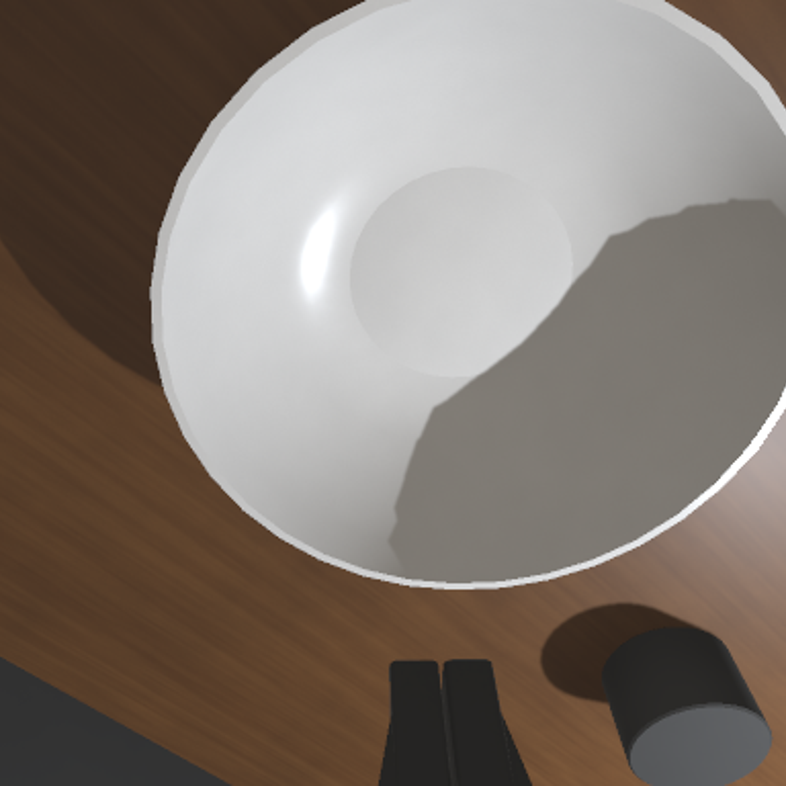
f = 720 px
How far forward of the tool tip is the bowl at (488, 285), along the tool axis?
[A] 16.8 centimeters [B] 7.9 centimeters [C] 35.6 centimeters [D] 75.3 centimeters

[A]

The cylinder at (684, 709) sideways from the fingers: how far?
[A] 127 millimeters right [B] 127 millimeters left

[A]

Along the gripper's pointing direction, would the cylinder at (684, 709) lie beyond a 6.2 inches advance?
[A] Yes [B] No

[B]

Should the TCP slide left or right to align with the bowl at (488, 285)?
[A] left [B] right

[B]

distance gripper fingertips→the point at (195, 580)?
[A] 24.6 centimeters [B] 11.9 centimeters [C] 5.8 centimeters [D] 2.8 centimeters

[A]

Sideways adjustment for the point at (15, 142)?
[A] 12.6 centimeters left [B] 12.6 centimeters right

[A]

